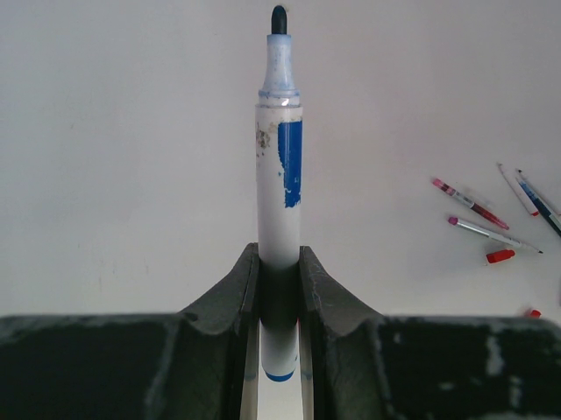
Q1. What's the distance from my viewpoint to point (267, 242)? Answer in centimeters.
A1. About 11.7 cm.

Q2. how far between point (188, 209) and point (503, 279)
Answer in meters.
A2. My estimate is 0.407 m.

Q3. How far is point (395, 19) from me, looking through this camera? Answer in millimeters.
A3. The depth is 530 mm.

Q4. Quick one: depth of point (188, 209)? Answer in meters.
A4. The depth is 0.400 m.

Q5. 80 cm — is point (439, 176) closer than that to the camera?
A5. Yep

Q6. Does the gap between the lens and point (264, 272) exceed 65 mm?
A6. Yep

